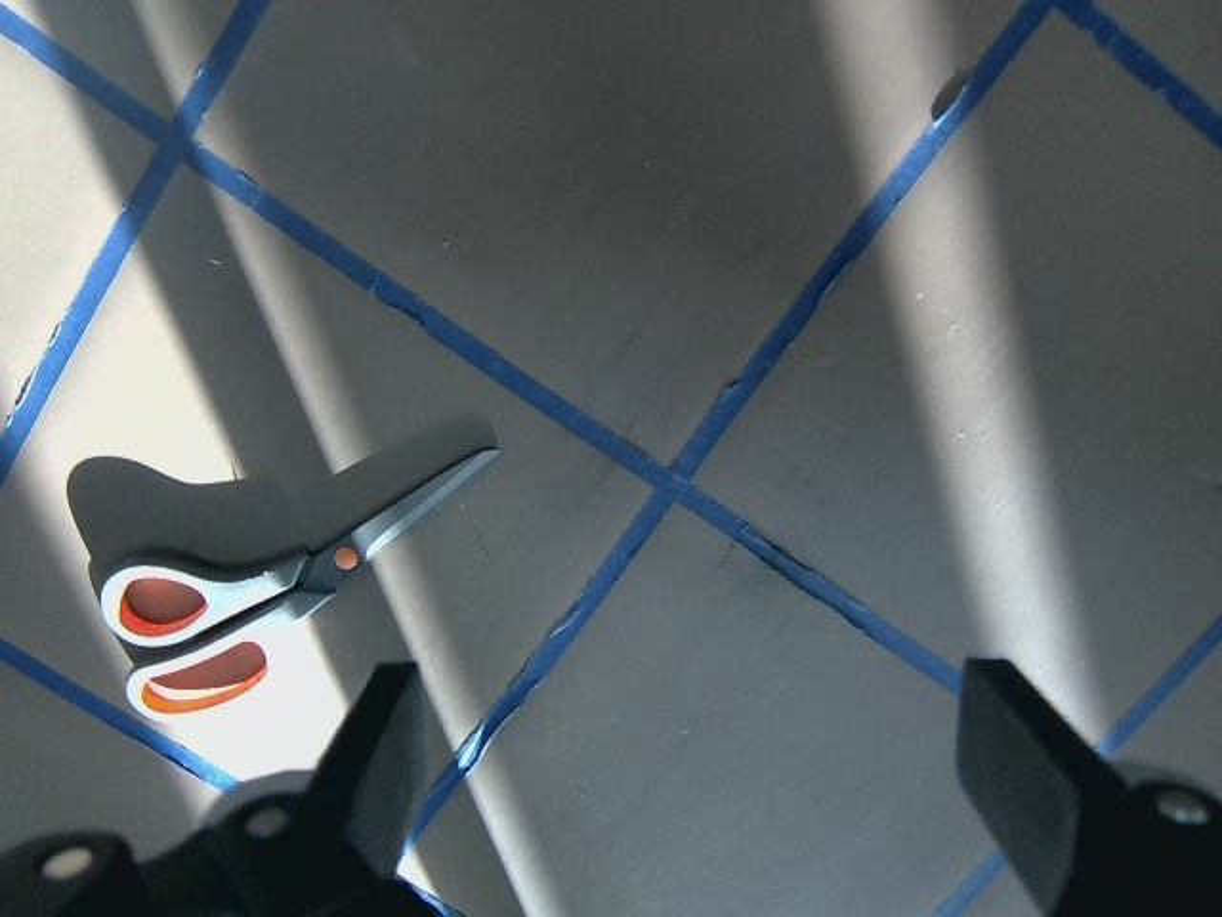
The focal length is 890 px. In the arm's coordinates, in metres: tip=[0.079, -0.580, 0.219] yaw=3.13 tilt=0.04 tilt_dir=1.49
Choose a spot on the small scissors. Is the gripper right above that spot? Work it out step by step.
Small scissors: pixel (201, 616)
Spot straight below the gripper: (667, 419)
Offset right in the picture ~ -0.201 m
Offset up in the picture ~ -0.080 m
Picture right, in the arm's axes = (cos(yaw), sin(yaw)) = (cos(3.13), sin(3.13)) = (-1.000, 0.012)
Picture up, in the arm's axes = (-sin(yaw), cos(yaw)) = (-0.012, -1.000)
Move = offset right * picture right + offset up * picture up = -0.201 * (-1.000, 0.012) + (-0.080) * (-0.012, -1.000) = (0.202, 0.078) m
New position = tip + move = (0.079, -0.580) + (0.202, 0.078) = (0.281, -0.502) m
Length of the move = sqrt(0.202**2 + 0.078**2) = 0.217 m
Lined up (within 0.02 m)? 0.217 >= 0.02, so no
